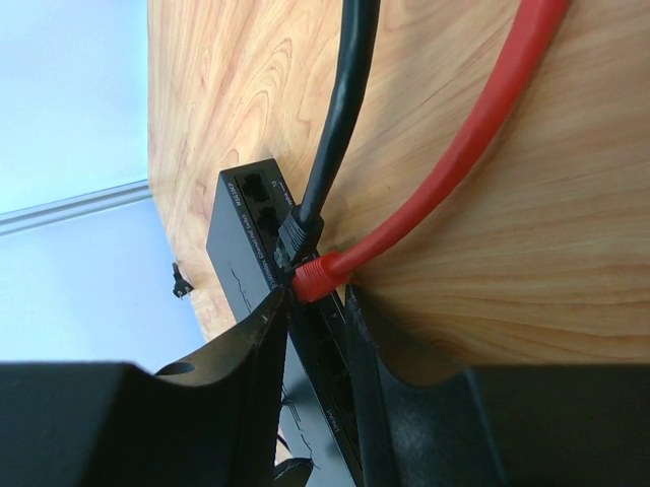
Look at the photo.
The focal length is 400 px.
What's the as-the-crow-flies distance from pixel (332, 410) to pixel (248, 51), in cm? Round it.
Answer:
about 15 cm
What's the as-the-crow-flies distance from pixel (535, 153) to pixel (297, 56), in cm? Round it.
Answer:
about 9 cm
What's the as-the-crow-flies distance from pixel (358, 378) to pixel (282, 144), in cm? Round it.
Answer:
about 10 cm
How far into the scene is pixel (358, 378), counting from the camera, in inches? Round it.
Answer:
about 4 in
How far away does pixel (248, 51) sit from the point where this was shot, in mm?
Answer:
about 162 mm
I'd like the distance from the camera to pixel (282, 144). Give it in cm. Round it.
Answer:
about 16 cm
